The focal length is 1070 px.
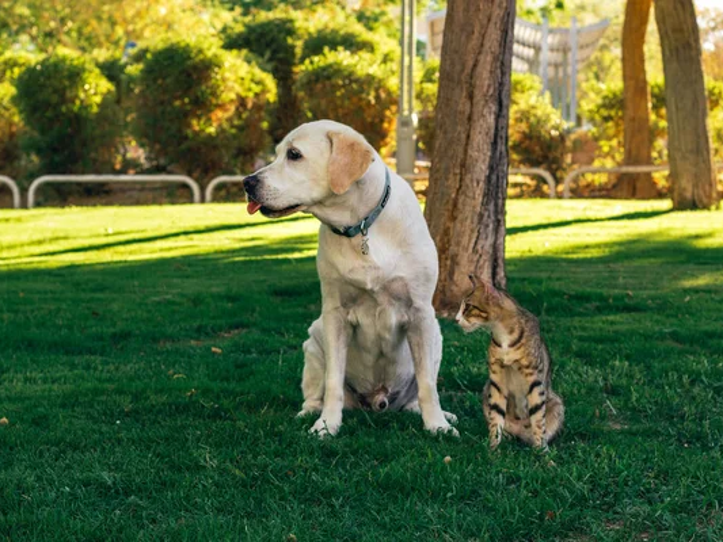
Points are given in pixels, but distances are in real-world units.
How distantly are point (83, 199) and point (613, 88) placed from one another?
12.3 m

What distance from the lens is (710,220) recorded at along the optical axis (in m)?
15.8

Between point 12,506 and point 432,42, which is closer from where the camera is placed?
point 12,506

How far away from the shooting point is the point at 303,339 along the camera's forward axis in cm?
835

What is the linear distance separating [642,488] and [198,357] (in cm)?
392

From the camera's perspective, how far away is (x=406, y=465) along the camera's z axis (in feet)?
15.9

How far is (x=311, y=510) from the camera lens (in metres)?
4.36

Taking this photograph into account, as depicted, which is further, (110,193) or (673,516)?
(110,193)

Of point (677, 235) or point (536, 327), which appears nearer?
point (536, 327)

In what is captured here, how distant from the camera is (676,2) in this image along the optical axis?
16958 millimetres

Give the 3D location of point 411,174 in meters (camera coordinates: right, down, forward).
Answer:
(0.91, -1.76, 19.56)

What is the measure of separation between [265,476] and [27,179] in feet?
62.9

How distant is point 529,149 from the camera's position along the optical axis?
76.9 feet

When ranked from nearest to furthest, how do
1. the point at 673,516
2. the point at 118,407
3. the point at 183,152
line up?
the point at 673,516 → the point at 118,407 → the point at 183,152

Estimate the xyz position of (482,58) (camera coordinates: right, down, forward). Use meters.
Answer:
(0.96, -1.70, 8.60)

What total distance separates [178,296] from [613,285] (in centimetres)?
417

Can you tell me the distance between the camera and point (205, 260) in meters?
12.7

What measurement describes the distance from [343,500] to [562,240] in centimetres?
994

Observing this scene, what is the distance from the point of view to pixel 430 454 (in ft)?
16.3

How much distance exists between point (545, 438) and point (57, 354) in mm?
4143

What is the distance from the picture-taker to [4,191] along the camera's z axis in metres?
23.0

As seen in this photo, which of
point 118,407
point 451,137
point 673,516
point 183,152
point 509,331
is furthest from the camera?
point 183,152

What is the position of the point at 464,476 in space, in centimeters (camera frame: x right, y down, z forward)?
(45, 89, 468)
